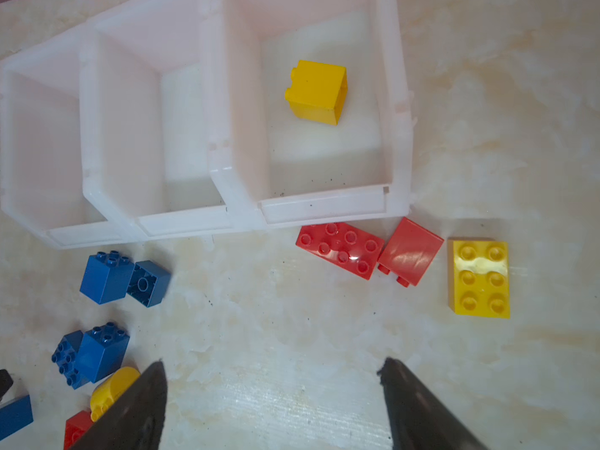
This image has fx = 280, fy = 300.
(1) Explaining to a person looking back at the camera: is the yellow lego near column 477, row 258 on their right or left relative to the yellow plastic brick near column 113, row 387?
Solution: left
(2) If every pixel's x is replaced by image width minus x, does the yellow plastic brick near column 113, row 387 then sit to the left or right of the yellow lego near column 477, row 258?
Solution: right
